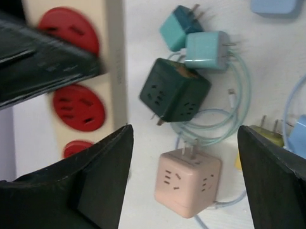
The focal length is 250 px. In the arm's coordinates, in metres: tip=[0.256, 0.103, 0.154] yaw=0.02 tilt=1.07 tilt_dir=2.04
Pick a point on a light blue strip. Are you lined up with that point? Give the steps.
Light blue strip: at (275, 1)
Going straight down, the gripper lands at: (271, 121)
Error right in the image ≈ 0.017 m
Error up in the image ≈ 0.113 m
Image right, in the arm's axes = (cos(yaw), sin(yaw)) = (cos(0.02), sin(0.02)) = (1.000, 0.020)
Image up, in the arm's axes = (-sin(yaw), cos(yaw)) = (-0.020, 1.000)
Move = error right * image right + error up * image up = 0.017 * (1.000, 0.020) + 0.113 * (-0.020, 1.000) = (0.015, 0.113) m
Target = tip + move = (0.256, 0.103) + (0.015, 0.113) = (0.271, 0.216) m
Distance to move = sqrt(0.015^2 + 0.113^2) = 0.114 m
Lined up (within 0.02 m)? 0.114 >= 0.02, so no
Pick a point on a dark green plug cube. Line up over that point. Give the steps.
Dark green plug cube: at (173, 90)
Going straight down, the gripper lands at: (271, 121)
Error right in the image ≈ -0.083 m
Error up in the image ≈ 0.033 m
Image right, in the arm's axes = (cos(yaw), sin(yaw)) = (cos(0.02), sin(0.02)) = (1.000, 0.020)
Image up, in the arm's axes = (-sin(yaw), cos(yaw)) = (-0.020, 1.000)
Move = error right * image right + error up * image up = -0.083 * (1.000, 0.020) + 0.033 * (-0.020, 1.000) = (-0.084, 0.031) m
Target = tip + move = (0.256, 0.103) + (-0.084, 0.031) = (0.172, 0.134) m
Distance to move = sqrt((-0.084)^2 + 0.031^2) = 0.090 m
Lined up already (within 0.02 m)? 0.090 >= 0.02, so no
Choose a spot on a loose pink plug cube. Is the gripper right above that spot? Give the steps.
Loose pink plug cube: at (188, 183)
Going straight down, the gripper lands at: (271, 121)
Error right in the image ≈ -0.068 m
Error up in the image ≈ -0.065 m
Image right, in the arm's axes = (cos(yaw), sin(yaw)) = (cos(0.02), sin(0.02)) = (1.000, 0.020)
Image up, in the arm's axes = (-sin(yaw), cos(yaw)) = (-0.020, 1.000)
Move = error right * image right + error up * image up = -0.068 * (1.000, 0.020) + (-0.065) * (-0.020, 1.000) = (-0.067, -0.066) m
Target = tip + move = (0.256, 0.103) + (-0.067, -0.066) = (0.189, 0.037) m
Distance to move = sqrt((-0.067)^2 + (-0.066)^2) = 0.094 m
Lined up (within 0.02 m)? 0.094 >= 0.02, so no
